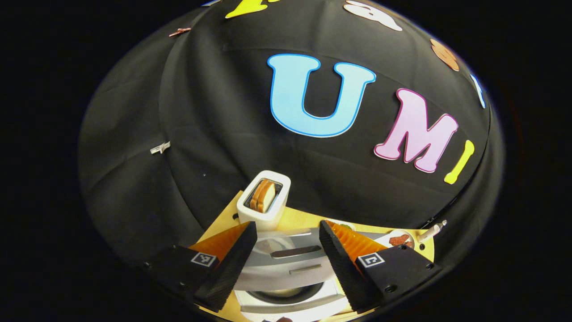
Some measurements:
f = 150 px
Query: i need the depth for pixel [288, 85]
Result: It's roughly 356 mm from the lens.
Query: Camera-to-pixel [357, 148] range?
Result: Its depth is about 417 mm.
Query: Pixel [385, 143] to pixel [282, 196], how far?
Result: Straight line: 407 mm.
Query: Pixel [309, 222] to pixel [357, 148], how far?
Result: About 400 mm apart.
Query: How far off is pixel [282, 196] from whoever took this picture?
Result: Depth: 476 mm.
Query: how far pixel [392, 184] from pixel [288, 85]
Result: Roughly 543 mm.
